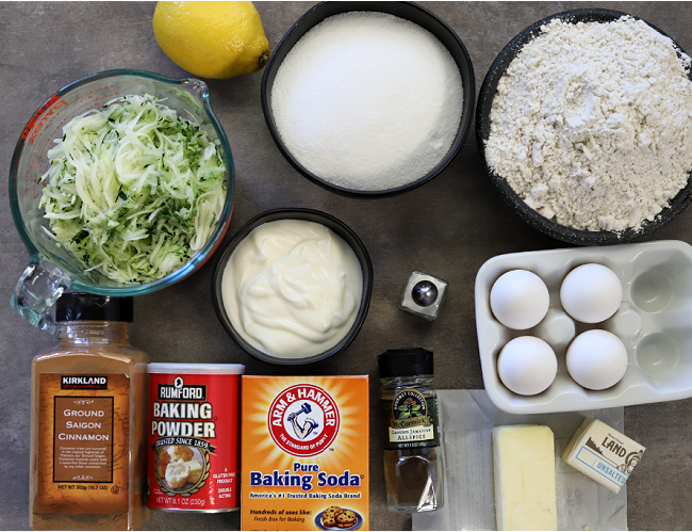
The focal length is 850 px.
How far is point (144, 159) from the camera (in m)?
0.580
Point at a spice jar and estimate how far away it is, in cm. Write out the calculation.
Position in the image: (411, 431)
Edge pixels: (405, 350), (417, 510)
Size in pixels = √((417 - 405)² + (510 - 350)²) = 160 px
Physical size ≈ 11.8 cm
Distance from the camera = focal length × physical size / size in pixels = 850 × 11.8 / 160 = 62.7 cm
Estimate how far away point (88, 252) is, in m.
0.594
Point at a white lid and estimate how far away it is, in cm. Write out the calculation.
Position in the image: (197, 368)
Edge pixels: (149, 367), (244, 369)
Size in pixels = √((244 - 149)² + (369 - 367)²) = 95 px
Physical size ≈ 6.7 cm
Distance from the camera = focal length × physical size / size in pixels = 850 × 6.7 / 95 = 59.9 cm
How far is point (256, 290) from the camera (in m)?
0.618
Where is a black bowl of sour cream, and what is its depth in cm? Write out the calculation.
Position in the image: (293, 286)
Edge pixels: (218, 316), (367, 256)
Size in pixels = √((367 - 218)² + (316 - 256)²) = 161 px
Physical size ≈ 11.9 cm
Distance from the camera = focal length × physical size / size in pixels = 850 × 11.9 / 161 = 62.8 cm
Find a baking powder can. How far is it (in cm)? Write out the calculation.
Position in the image: (194, 436)
Edge pixels: (193, 511), (195, 364)
Size in pixels = √((195 - 193)² + (511 - 364)²) = 147 px
Physical size ≈ 10.4 cm
Distance from the camera = focal length × physical size / size in pixels = 850 × 10.4 / 147 = 60.1 cm
